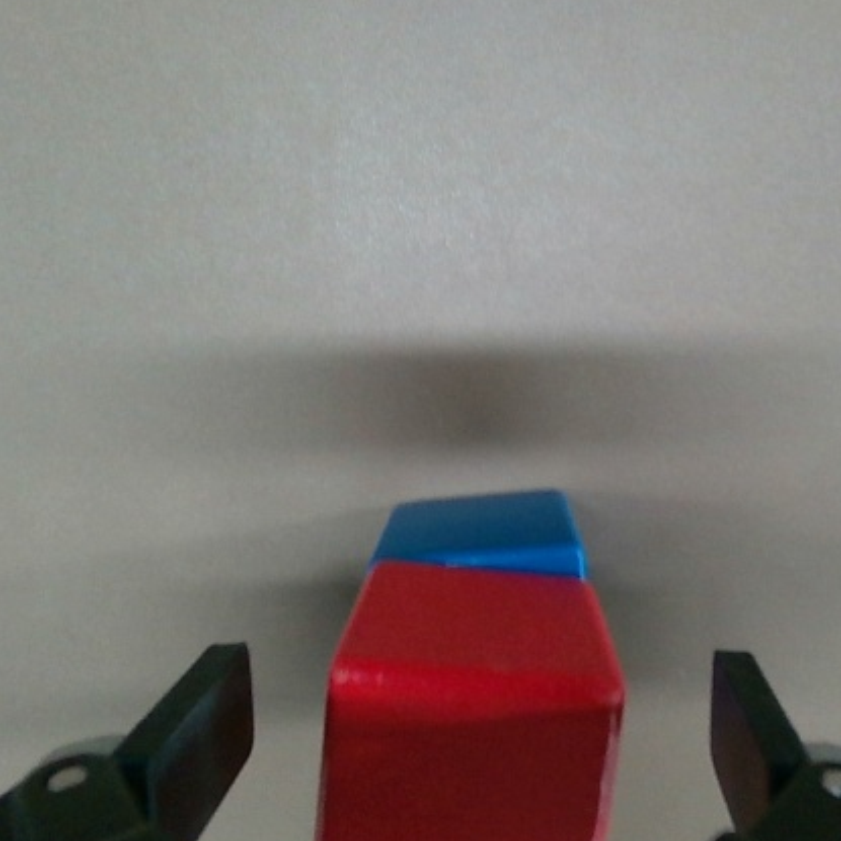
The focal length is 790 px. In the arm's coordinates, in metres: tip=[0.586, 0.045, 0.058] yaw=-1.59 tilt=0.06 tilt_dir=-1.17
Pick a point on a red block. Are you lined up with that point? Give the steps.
Red block: at (475, 683)
Where the gripper would land: (488, 667)
Gap right in the image ≈ -0.002 m
Gap up in the image ≈ 0.013 m, ignoring height (the point only appears below the landing spot because of the viewpoint)
Image right, in the arm's axes = (cos(yaw), sin(yaw)) = (cos(-1.59), sin(-1.59)) = (-0.019, -1.000)
Image up, in the arm's axes = (-sin(yaw), cos(yaw)) = (1.000, -0.019)
Move = gap right × image right + gap up × image up = -0.002 × (-0.019, -1.000) + 0.013 × (1.000, -0.019) = (0.013, 0.002) m
Goal = tip + move = (0.586, 0.045) + (0.013, 0.002) = (0.599, 0.047) m
Length of the move = √(0.013² + 0.002²) = 0.013 m
Lined up (within 0.02 m)? 0.013 < 0.02, so yes
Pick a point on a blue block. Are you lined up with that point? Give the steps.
Blue block: at (505, 531)
Where the gripper would land: (488, 667)
Gap right in the image ≈ 0.005 m
Gap up in the image ≈ 0.020 m
Image right, in the arm's axes = (cos(yaw), sin(yaw)) = (cos(-1.59), sin(-1.59)) = (-0.019, -1.000)
Image up, in the arm's axes = (-sin(yaw), cos(yaw)) = (1.000, -0.019)
Move = gap right × image right + gap up × image up = 0.005 × (-0.019, -1.000) + 0.020 × (1.000, -0.019) = (0.020, -0.005) m
Goal = tip + move = (0.586, 0.045) + (0.020, -0.005) = (0.606, 0.040) m
Length of the move = √(0.020² + (-0.005)²) = 0.021 m
Lined up (within 0.02 m)? 0.021 ≥ 0.02, so no
